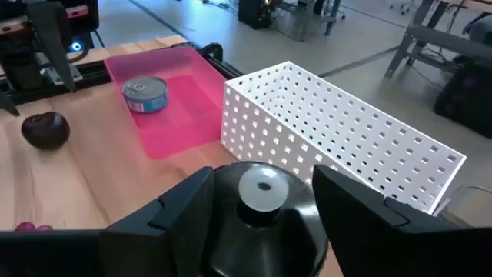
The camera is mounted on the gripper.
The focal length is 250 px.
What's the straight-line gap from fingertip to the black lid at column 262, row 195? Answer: 11 millimeters
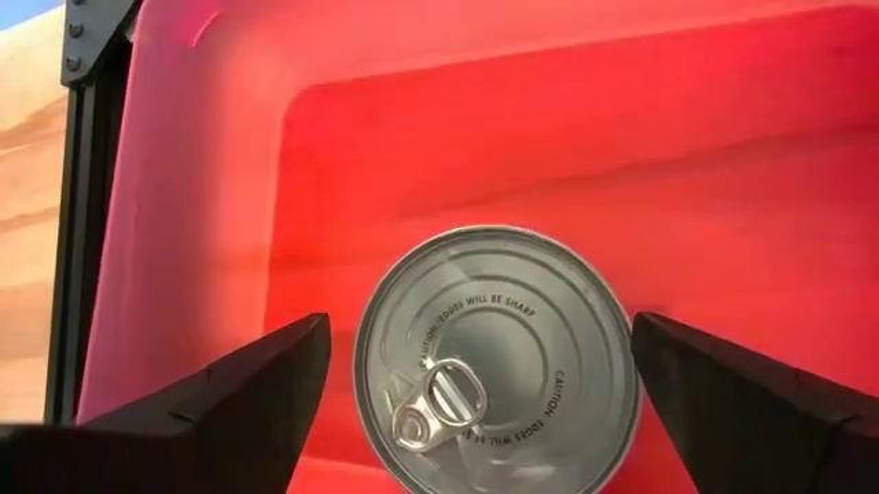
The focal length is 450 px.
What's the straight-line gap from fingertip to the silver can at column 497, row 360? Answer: 19 millimeters
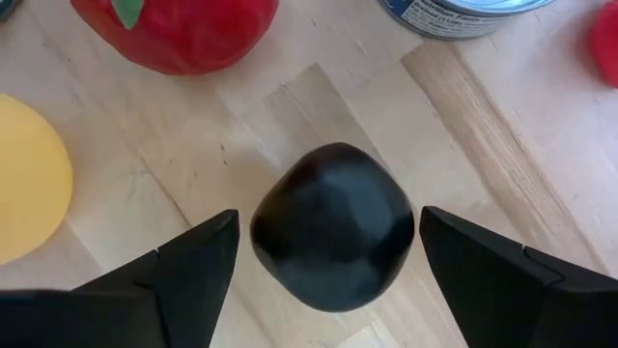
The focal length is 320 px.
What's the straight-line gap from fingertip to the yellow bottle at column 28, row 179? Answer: 114 millimeters
